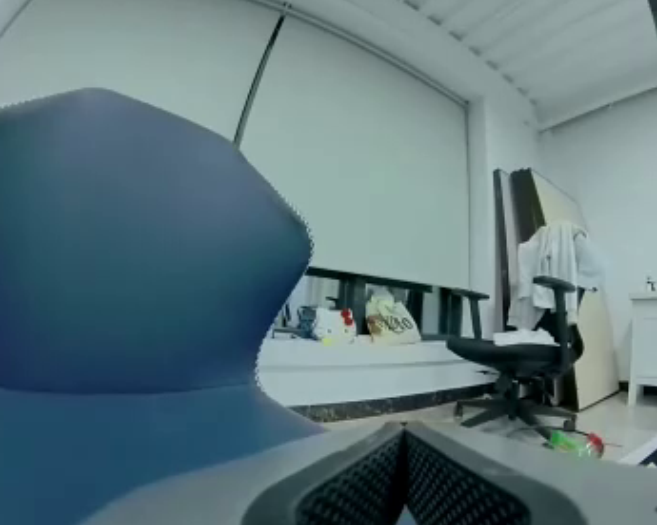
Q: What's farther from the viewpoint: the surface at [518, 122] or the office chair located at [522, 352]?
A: The surface at [518, 122]
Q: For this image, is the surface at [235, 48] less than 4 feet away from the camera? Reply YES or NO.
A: NO
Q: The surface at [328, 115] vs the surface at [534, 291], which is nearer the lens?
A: The surface at [534, 291]
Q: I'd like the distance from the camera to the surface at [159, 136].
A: 1.3 feet
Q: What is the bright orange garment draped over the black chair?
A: The garment there is white, not orange.
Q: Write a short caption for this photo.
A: Robot gripper's view of a bright room with chairs and blinds
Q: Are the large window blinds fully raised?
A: No, they are pulled most of the way down.
